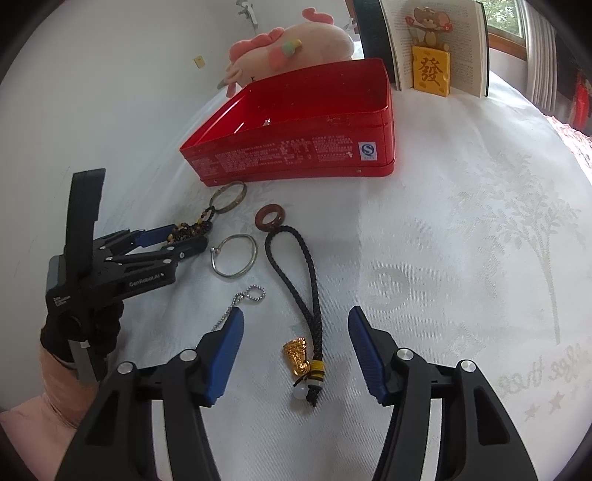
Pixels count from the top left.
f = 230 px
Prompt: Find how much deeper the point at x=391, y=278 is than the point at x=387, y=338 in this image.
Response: 6.2 centimeters

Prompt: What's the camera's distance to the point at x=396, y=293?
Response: 13.5 centimeters

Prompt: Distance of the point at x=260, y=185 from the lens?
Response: 24.4 centimeters

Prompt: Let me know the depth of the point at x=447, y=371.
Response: 6.0 centimeters

